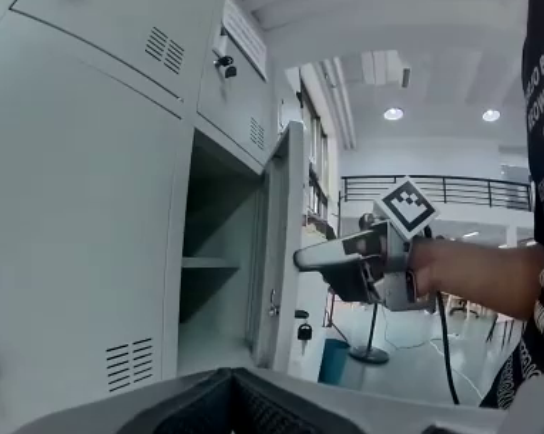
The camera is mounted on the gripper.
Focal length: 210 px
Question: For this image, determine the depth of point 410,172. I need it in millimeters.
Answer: Roughly 5904 mm from the viewpoint.

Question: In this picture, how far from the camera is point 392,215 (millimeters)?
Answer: About 260 mm.

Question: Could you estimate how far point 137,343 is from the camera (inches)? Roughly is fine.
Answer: The depth is 8 in.

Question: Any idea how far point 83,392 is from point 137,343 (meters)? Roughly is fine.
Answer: Close to 0.09 m.

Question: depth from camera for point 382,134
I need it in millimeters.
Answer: Roughly 6381 mm.

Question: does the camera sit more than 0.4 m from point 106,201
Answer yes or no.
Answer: no

